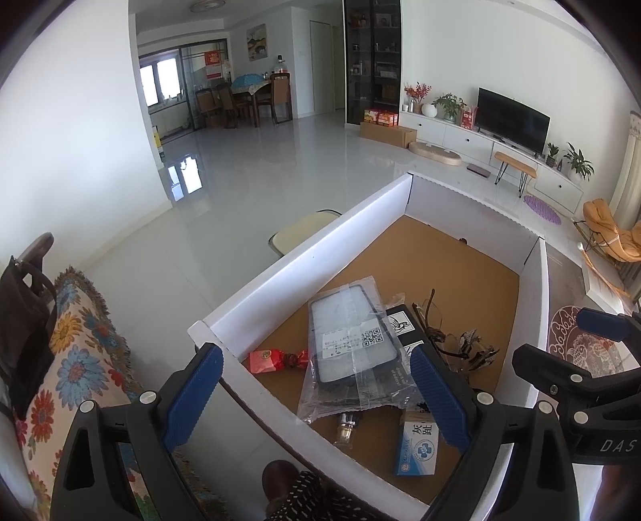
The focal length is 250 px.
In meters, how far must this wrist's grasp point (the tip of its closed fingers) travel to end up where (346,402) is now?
0.07

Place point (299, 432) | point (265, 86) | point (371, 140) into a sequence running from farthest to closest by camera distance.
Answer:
point (265, 86), point (371, 140), point (299, 432)

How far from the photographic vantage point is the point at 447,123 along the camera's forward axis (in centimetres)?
208.4

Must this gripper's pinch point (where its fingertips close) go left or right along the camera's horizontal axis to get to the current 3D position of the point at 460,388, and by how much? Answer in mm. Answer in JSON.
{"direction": "right", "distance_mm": 53}

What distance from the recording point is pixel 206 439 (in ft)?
1.95

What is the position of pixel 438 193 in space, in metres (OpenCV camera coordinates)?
(0.248, -0.168, 0.423)

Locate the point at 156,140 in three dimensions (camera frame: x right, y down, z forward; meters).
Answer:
(-2.165, -1.907, 2.510)

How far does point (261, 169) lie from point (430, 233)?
194.3 cm

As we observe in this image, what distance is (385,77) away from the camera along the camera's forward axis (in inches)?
87.34

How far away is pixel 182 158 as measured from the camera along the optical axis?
2.58m

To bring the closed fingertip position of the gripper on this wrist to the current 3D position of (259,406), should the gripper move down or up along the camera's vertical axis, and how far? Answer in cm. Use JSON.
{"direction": "down", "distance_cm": 6.2}

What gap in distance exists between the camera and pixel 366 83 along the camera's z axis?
2444 mm

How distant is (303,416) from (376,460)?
5.00 inches

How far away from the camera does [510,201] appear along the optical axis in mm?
1655

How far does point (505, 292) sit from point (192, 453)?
35.91 inches

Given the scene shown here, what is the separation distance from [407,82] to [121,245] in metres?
3.39

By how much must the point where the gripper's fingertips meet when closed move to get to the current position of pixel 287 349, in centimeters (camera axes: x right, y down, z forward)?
(-3.3, 5.6, 17.3)

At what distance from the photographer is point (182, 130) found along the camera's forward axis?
390.0cm

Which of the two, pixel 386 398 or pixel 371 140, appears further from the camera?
pixel 371 140

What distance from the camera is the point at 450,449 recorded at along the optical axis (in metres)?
0.20

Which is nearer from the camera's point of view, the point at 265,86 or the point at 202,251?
the point at 202,251

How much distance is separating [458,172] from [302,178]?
1569mm

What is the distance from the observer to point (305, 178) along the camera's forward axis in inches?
72.67

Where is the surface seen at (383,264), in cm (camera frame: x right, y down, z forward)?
(11.7, -2.4, 40.2)

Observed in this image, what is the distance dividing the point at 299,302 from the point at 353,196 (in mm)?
1460

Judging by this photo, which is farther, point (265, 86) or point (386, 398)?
point (265, 86)

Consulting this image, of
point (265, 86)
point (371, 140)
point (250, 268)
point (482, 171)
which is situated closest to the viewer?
point (250, 268)
